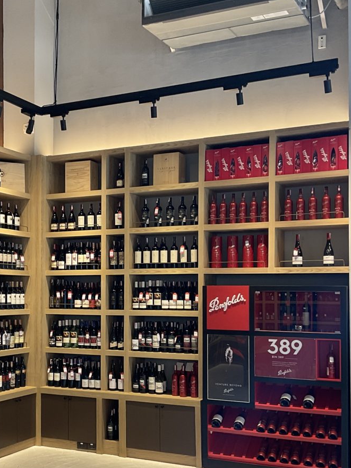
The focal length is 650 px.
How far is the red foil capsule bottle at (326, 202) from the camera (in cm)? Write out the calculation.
Edge pixels: (325, 186), (326, 219)
True size ≈ 29.9 cm
Apparent size = √((326 - 325)² + (219 - 186)²) = 33 px
Distance = focal length × true size / apparent size = 650 × 29.9 / 33 = 588.9 cm
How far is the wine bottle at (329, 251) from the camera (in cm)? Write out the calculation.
Edge pixels: (327, 233), (329, 266)
True size ≈ 31.0 cm
Apparent size = √((329 - 327)² + (266 - 233)²) = 33 px
Distance = focal length × true size / apparent size = 650 × 31.0 / 33 = 610.6 cm
